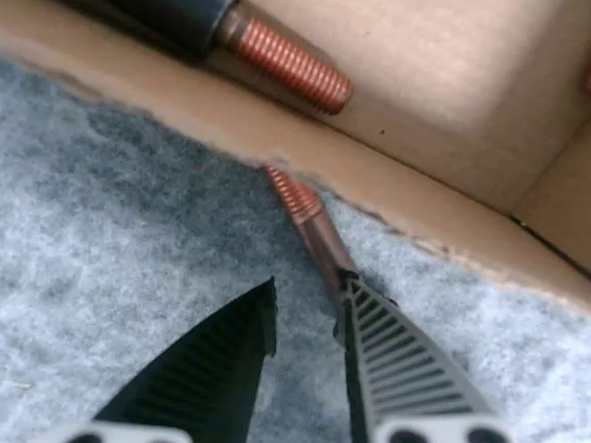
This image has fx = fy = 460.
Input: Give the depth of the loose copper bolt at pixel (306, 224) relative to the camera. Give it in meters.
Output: approx. 0.123 meters
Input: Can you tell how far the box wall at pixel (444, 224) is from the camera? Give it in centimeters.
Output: approx. 8.8 centimeters
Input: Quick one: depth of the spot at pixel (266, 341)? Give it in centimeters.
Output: approx. 12.5 centimeters
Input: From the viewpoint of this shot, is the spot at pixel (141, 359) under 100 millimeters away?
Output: no
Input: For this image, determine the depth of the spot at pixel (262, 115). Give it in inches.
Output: approx. 3.7 inches
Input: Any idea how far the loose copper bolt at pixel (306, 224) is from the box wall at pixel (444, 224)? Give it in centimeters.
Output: approx. 4.3 centimeters
